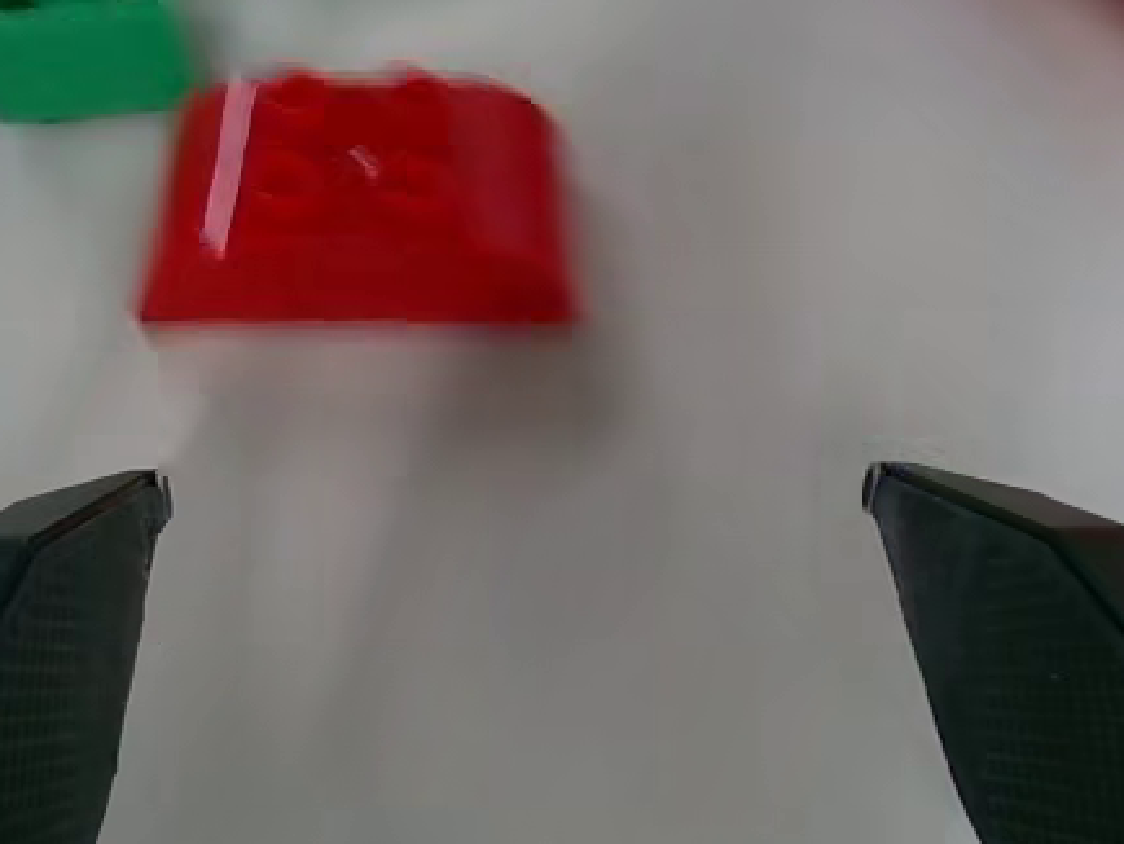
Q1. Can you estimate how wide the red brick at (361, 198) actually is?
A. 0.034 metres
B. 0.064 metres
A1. A

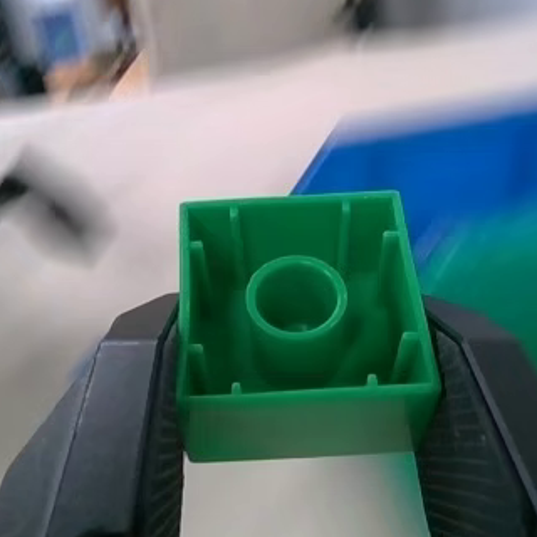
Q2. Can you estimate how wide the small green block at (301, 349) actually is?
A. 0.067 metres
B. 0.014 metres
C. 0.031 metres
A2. C

